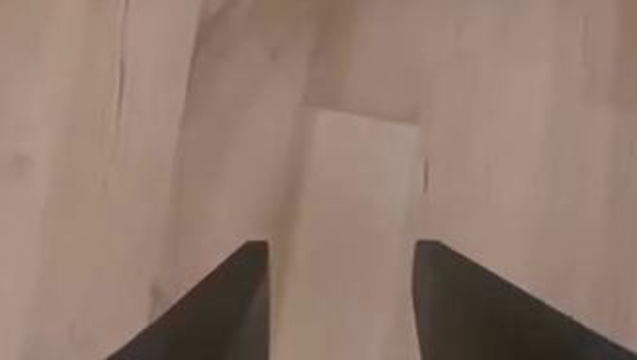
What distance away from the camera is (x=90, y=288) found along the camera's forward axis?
0.797 feet

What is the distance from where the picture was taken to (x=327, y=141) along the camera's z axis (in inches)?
9.76

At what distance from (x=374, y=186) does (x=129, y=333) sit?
0.11 meters

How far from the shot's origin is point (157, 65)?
24.6 centimetres

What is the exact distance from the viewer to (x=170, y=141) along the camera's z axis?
24.5 cm

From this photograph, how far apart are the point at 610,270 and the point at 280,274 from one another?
0.13 meters

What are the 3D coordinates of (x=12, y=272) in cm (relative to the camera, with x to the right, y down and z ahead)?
(-11.9, 3.6, 24.2)

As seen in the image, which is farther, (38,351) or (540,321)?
(38,351)

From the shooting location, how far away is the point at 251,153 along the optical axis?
0.809ft

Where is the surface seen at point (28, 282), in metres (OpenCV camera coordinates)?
(-0.112, 0.040, 0.242)

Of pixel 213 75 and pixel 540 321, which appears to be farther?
pixel 213 75

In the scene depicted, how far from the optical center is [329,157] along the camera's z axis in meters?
0.25

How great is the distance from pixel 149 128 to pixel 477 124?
12.8 cm

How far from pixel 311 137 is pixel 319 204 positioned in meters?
0.03

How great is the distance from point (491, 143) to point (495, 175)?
12 millimetres

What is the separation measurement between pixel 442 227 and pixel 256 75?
9.4 cm

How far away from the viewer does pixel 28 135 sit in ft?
0.80

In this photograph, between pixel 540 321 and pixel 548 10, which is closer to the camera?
pixel 540 321

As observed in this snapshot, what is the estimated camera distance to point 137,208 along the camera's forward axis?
0.24 m

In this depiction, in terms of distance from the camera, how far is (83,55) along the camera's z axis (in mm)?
244

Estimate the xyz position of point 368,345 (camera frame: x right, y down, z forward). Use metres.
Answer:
(0.019, 0.063, 0.248)
